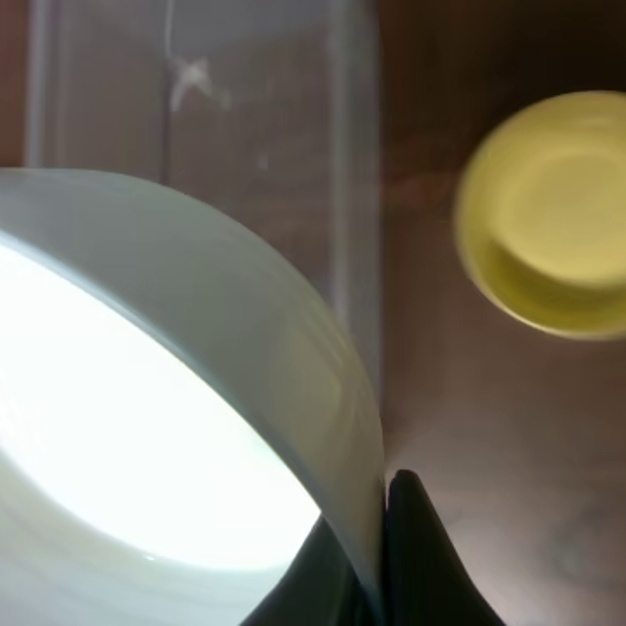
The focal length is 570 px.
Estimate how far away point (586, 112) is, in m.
0.282
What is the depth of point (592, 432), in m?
0.309
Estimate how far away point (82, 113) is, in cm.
32.5
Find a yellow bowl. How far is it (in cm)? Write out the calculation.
Pixel: (593, 214)
Edges: (591, 93), (591, 338)
Size in the image = 338 - 93 = 245 px
Physical size ≈ 12.2 cm
Depth = focal length · physical size / size in the image = 570 · 12.2 / 245 = 28.4 cm
